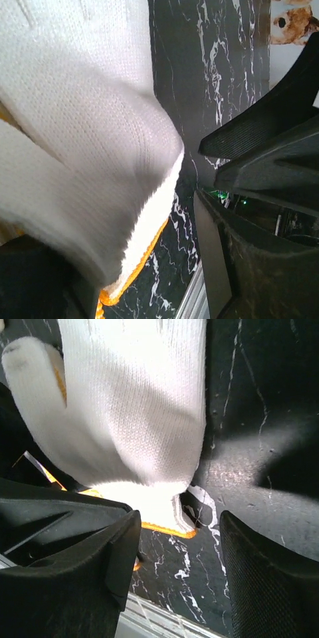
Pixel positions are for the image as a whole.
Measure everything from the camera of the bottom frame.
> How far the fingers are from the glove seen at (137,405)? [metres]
0.069 m.
